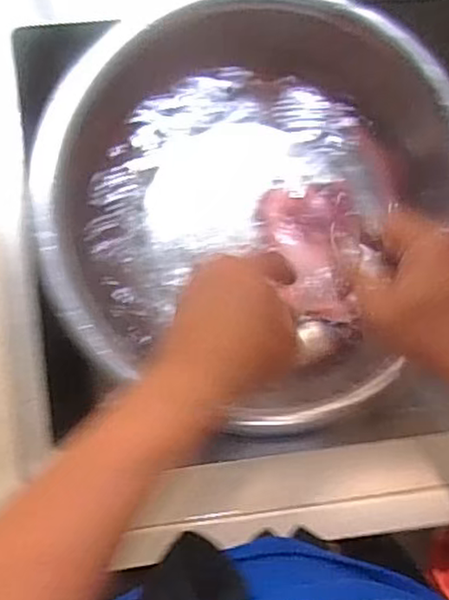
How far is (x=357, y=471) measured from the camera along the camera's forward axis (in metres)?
0.547

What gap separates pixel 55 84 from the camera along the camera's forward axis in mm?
540

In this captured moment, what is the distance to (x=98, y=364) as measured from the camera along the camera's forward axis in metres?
0.517

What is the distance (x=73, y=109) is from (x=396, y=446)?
1.276ft

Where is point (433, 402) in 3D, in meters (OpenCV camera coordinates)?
(0.179, 0.087, 0.555)

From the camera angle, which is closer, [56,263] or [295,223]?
[56,263]

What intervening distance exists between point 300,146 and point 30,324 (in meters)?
0.318

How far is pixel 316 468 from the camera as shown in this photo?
1.777ft

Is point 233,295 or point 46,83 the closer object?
point 233,295

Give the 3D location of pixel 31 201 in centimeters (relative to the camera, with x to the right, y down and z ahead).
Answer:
(-15.5, -7.9, 53.1)

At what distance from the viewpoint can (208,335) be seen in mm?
379

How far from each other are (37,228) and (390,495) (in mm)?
365

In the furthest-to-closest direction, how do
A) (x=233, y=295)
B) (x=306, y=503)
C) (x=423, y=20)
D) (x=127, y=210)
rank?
(x=423, y=20)
(x=127, y=210)
(x=306, y=503)
(x=233, y=295)

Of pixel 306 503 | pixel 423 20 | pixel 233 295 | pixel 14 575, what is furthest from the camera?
pixel 423 20

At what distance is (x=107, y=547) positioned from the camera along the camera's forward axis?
0.334m

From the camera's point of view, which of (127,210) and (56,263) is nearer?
(56,263)

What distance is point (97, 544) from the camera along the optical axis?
0.327 metres

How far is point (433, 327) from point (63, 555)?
0.245 meters

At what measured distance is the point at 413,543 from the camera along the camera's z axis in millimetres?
1112

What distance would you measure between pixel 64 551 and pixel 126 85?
18.43 inches

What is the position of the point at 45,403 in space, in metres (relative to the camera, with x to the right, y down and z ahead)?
(-0.147, 0.085, 0.534)

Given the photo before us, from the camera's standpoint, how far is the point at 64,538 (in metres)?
0.319

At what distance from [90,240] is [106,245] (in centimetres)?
1.5
